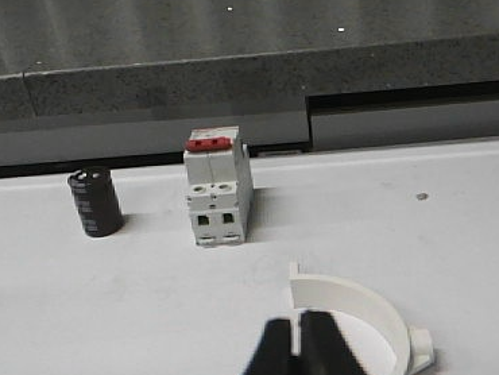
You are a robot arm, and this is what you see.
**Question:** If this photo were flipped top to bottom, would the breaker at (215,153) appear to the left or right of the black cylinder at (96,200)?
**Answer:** right

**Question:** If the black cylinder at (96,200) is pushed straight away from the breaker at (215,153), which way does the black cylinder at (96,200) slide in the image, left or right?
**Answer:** left

